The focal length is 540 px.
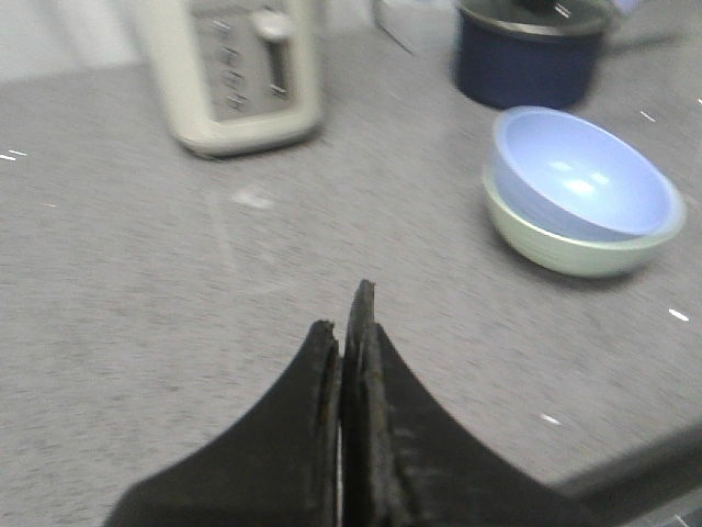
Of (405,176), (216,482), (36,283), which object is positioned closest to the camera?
(216,482)

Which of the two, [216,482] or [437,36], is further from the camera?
[437,36]

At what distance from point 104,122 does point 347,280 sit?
0.360 m

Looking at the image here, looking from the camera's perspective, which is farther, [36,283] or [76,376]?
[36,283]

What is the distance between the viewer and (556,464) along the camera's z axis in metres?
0.300

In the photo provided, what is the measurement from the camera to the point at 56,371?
0.351 meters

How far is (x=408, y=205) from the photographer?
0.475 m

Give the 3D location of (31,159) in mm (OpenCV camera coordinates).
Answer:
(-319, -79, 539)

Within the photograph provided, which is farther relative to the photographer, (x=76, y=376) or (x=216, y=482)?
(x=76, y=376)

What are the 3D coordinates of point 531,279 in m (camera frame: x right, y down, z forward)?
(0.135, 0.030, 0.406)

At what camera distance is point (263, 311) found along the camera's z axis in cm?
38.5

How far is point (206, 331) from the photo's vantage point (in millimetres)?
373

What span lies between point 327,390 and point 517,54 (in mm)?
533

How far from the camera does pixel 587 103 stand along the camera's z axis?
0.606 m

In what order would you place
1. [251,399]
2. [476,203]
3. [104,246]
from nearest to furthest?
[251,399], [104,246], [476,203]

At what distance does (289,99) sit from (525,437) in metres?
0.348

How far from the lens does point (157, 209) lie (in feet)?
1.561

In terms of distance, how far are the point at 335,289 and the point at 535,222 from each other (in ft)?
0.490

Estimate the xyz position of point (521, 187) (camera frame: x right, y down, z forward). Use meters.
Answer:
(0.114, -0.035, 0.363)

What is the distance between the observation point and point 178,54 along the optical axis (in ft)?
1.478

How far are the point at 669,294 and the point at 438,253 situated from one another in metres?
0.168

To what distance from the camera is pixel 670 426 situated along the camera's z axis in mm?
317

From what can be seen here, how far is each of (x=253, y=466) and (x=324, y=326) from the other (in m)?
0.057
